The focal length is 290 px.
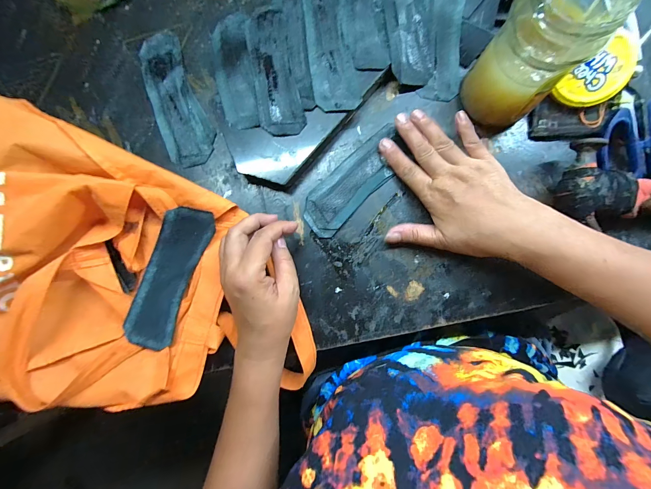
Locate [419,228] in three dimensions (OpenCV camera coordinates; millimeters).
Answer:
(99, -17, 302)

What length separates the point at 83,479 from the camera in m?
1.113

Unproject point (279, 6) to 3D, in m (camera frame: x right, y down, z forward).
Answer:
(-0.052, -0.267, 0.324)

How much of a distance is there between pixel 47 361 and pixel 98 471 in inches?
51.85

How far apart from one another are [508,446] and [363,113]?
1.065 ft

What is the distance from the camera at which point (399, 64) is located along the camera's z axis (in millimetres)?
316

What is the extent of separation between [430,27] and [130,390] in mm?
488

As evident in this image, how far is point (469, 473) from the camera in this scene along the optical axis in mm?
172

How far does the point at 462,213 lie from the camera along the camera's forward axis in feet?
0.906

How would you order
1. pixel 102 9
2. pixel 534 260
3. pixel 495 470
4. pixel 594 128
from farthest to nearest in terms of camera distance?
pixel 102 9 > pixel 594 128 > pixel 534 260 > pixel 495 470

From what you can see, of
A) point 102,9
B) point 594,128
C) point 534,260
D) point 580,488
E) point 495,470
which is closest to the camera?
point 580,488

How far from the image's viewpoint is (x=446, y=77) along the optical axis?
1.083 ft

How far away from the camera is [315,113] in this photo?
0.316 meters

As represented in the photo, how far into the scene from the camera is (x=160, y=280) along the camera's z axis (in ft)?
1.027

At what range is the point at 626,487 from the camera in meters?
0.142

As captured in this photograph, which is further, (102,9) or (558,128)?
(102,9)

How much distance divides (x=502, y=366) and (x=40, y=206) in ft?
1.490

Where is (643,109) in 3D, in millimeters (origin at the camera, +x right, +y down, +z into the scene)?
(324, -138, 294)

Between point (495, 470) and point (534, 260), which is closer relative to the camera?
point (495, 470)

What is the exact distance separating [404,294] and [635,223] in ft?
0.846

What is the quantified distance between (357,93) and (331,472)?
0.341 m

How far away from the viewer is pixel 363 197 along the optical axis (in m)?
0.326

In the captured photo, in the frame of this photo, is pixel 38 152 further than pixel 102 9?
No
